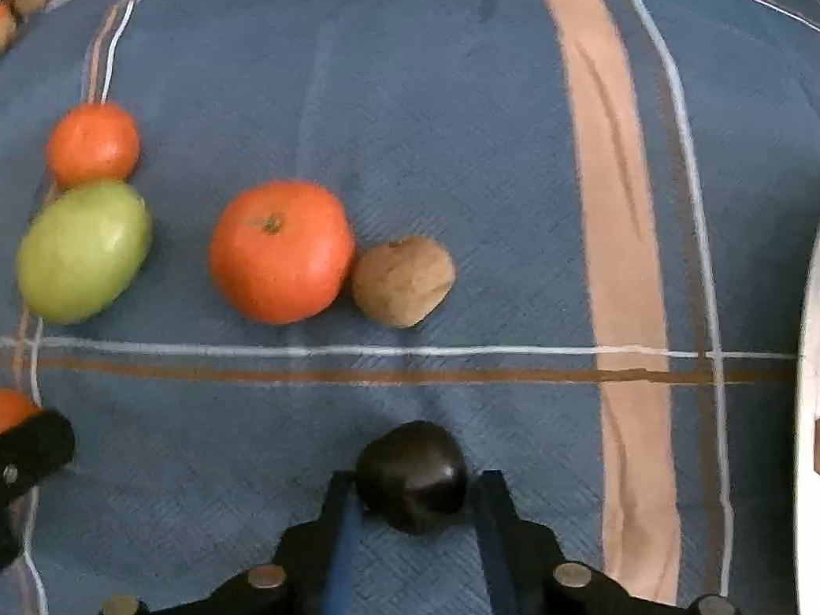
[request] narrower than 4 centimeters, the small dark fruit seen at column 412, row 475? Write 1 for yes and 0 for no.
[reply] 1
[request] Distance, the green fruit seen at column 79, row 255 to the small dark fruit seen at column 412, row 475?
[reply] 11.3 centimeters
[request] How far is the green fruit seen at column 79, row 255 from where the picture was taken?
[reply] 11.4 centimeters
